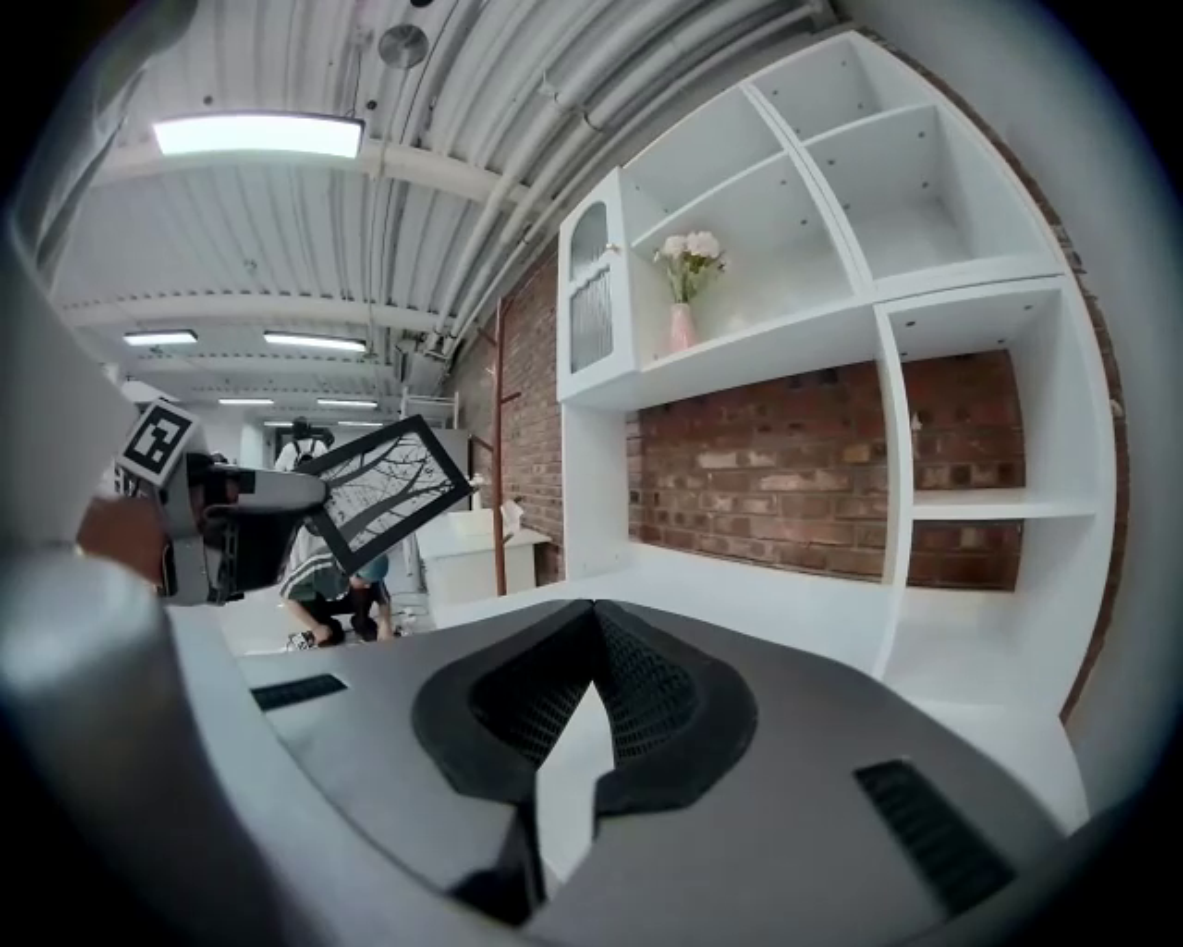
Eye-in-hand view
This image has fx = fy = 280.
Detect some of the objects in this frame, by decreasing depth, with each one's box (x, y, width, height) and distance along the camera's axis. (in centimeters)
white cabinet: [416, 510, 133, 106], 115.3 cm
pink vase: [669, 303, 28, 50], 52.2 cm
white flower bouquet: [654, 231, 71, 72], 47.7 cm

